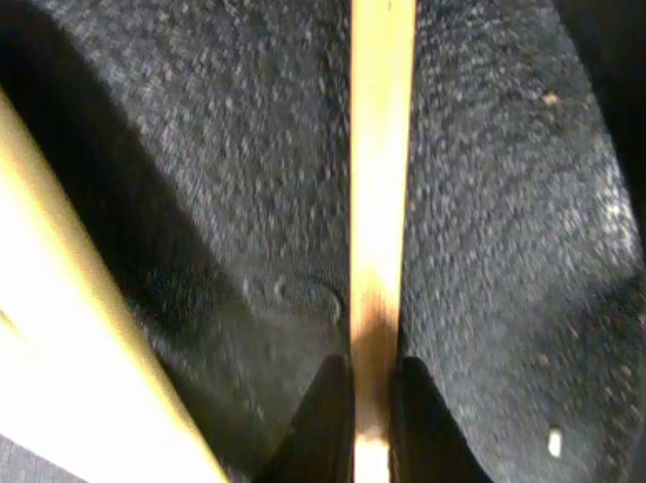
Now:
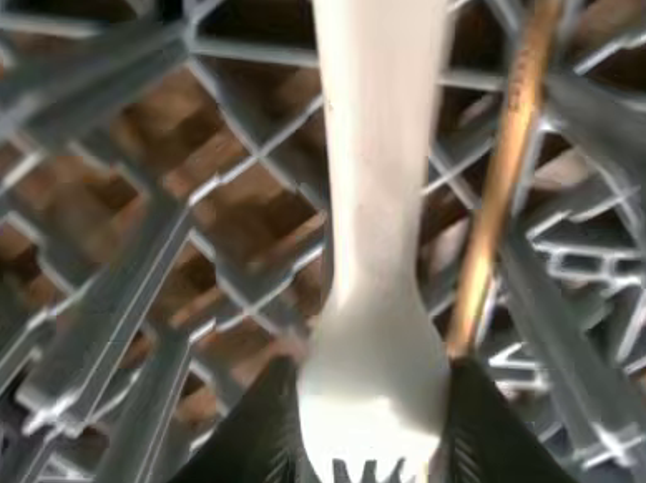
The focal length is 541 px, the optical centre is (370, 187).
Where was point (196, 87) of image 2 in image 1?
out of view
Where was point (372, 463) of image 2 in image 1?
out of view
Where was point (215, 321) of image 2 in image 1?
out of view
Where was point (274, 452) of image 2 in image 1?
on the gripper
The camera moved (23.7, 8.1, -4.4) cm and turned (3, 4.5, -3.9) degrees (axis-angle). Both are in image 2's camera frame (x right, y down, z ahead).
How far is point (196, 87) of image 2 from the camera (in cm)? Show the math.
Same point in image 1: out of view, so can't triangulate
Depth by eye ≈ 16.3 cm
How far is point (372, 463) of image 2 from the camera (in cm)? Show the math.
Same point in image 1: out of view, so can't triangulate
Depth by eye ≈ 9.7 cm
